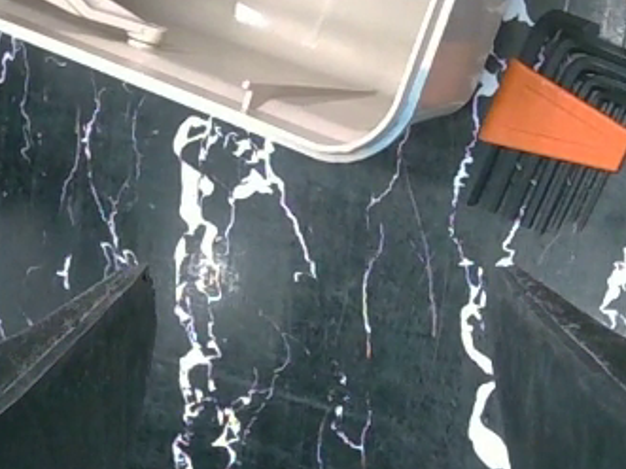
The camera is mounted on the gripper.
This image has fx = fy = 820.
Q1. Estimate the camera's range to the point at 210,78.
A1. Roughly 0.242 m

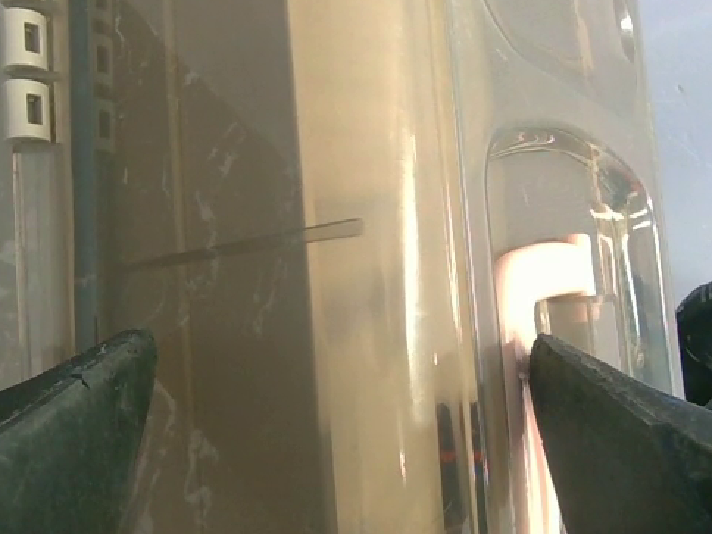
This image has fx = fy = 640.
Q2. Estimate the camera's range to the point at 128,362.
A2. Roughly 0.130 m

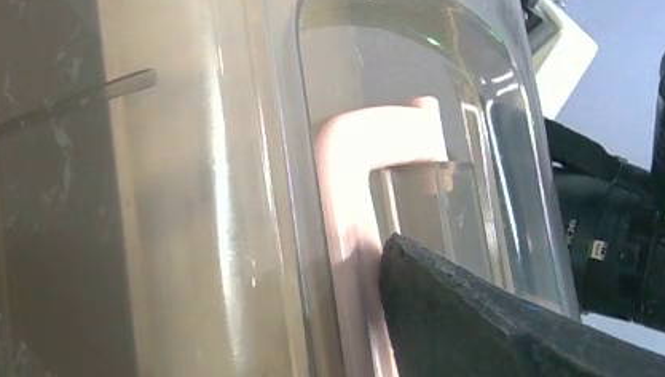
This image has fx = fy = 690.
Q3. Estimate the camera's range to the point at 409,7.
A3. Roughly 0.192 m

